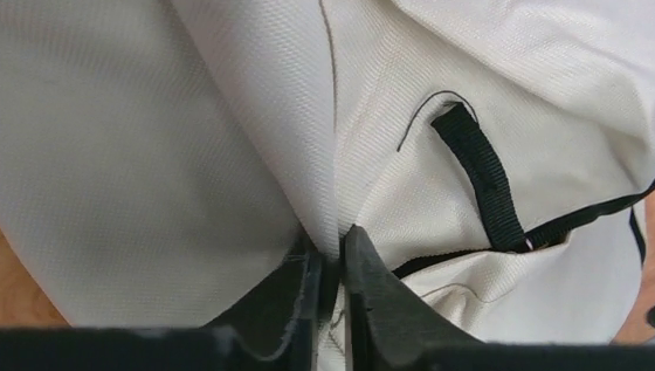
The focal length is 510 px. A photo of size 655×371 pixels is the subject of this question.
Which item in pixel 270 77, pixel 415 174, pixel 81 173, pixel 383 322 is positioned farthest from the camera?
pixel 415 174

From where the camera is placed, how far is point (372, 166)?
0.17 meters

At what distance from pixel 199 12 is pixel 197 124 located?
0.03 m

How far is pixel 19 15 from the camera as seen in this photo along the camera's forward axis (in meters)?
0.11

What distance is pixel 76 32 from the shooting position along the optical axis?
0.390 ft

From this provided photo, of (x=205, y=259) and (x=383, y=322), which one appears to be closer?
(x=383, y=322)

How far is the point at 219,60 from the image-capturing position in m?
0.11

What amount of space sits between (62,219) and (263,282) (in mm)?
67

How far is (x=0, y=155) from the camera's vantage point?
12.4 cm

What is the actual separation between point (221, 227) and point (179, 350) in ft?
0.38

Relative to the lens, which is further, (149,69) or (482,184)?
(482,184)

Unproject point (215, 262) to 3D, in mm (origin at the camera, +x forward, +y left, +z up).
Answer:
(150, 33, -23)

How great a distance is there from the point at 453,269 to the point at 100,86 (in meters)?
0.13

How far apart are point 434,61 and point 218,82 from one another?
0.282 ft

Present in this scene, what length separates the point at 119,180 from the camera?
0.14m

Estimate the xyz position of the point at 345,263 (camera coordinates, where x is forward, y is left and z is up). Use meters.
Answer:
(0.113, -0.004, -0.017)

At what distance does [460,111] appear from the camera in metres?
0.18

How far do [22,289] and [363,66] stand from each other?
131 mm

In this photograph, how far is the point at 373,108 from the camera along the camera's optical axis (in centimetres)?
16.7

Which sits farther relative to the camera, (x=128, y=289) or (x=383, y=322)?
(x=128, y=289)

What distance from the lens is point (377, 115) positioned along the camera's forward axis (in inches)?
6.64

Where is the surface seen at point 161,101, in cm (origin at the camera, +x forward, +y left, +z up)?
(13.2, 4.3, 2.2)

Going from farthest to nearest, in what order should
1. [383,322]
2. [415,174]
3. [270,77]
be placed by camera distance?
[415,174], [270,77], [383,322]
